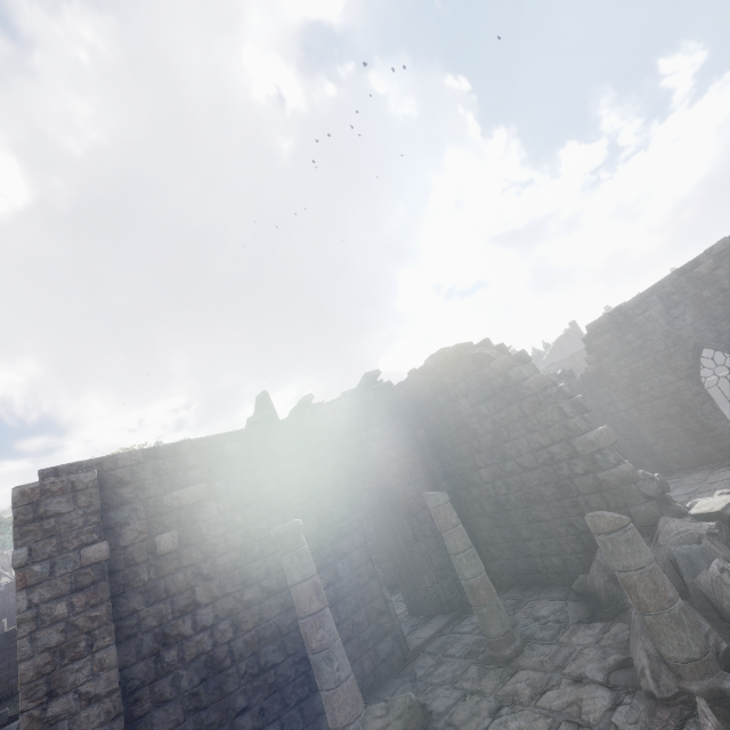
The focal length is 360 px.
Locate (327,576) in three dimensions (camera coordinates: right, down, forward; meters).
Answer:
(-0.93, 5.31, 9.16)

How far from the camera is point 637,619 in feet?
18.7

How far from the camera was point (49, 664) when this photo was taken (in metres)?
6.16

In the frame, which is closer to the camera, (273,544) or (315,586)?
(315,586)

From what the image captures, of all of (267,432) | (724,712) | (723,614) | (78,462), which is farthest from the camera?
(267,432)

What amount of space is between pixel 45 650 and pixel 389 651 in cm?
698

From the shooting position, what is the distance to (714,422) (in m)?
13.6

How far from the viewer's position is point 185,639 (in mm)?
7324

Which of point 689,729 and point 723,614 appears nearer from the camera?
point 689,729

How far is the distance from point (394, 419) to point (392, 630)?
5860 mm

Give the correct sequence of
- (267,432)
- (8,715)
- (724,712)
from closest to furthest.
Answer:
1. (724,712)
2. (267,432)
3. (8,715)

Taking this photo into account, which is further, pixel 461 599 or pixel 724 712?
pixel 461 599

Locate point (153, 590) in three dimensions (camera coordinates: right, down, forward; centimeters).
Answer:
(-433, 460, 746)

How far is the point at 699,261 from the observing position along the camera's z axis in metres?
13.3

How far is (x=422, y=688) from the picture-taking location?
7.53 meters

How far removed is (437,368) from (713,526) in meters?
6.99

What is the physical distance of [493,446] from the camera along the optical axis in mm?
10227

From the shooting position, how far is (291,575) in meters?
6.16

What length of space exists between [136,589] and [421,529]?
7.26 meters

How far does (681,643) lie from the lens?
473cm

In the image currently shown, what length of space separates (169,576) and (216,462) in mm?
2547

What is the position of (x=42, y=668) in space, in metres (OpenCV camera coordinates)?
(-5.39, 5.08, 6.11)

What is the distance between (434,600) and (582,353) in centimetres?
3849
